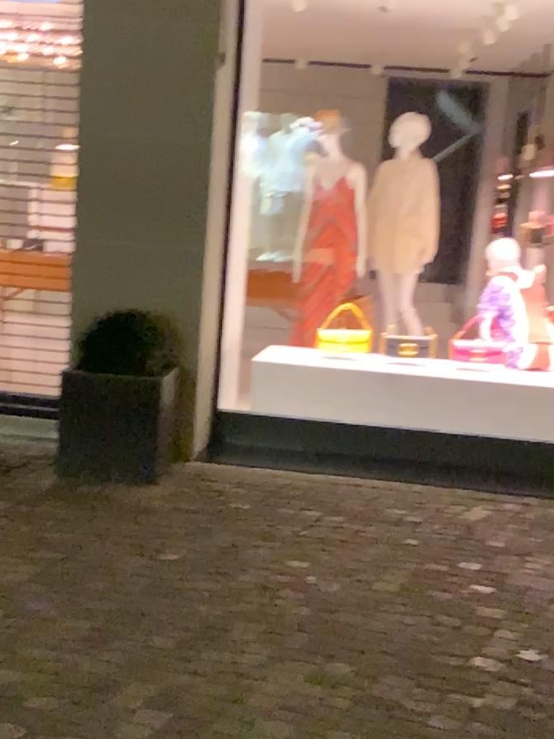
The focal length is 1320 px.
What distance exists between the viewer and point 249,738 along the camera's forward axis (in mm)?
3353

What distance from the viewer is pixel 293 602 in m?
4.43

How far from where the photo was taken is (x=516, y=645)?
4.17 metres

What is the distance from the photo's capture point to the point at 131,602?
4313mm
